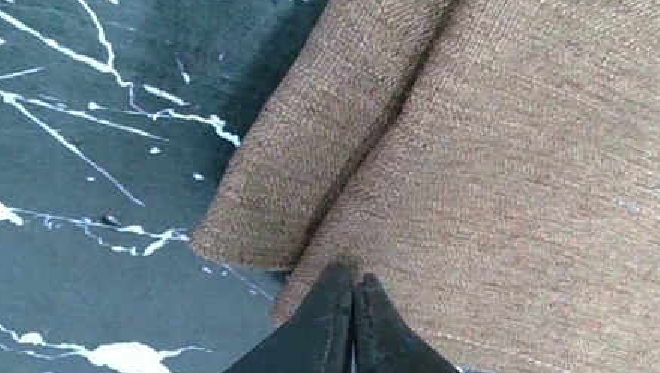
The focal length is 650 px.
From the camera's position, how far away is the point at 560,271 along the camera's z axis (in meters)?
0.172

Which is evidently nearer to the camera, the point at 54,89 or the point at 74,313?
the point at 54,89

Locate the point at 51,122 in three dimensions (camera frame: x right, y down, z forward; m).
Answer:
(-0.059, -0.014, 0.142)

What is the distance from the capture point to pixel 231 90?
0.473ft

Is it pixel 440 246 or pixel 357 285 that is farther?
pixel 440 246

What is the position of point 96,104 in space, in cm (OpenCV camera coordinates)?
(-4.9, -1.8, 14.1)

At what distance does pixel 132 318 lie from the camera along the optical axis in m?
0.166

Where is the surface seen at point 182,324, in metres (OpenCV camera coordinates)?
(-0.038, 0.036, 0.169)

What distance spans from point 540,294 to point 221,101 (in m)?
0.099

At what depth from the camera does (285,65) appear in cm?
14.3

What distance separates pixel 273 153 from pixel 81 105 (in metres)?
0.043

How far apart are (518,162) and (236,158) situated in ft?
0.215

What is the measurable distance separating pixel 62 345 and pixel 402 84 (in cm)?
10.8

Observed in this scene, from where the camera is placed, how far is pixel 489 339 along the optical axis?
6.99 inches

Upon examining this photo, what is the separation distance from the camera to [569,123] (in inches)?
5.88

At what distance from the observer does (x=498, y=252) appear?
0.164 m

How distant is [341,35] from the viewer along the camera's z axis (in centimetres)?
12.7

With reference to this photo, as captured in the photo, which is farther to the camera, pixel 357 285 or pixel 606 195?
pixel 606 195

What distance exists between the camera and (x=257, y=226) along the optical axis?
14.5cm
